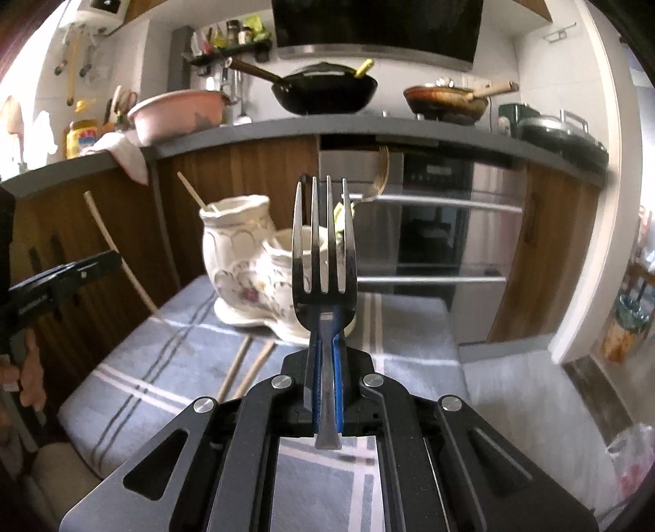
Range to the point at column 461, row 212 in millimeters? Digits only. 580
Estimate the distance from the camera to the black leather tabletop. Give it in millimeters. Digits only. No black leather tabletop visible
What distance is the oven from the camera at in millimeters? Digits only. 610
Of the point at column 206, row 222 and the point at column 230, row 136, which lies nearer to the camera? point at column 206, row 222
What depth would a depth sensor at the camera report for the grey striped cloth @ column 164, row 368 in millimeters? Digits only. 231
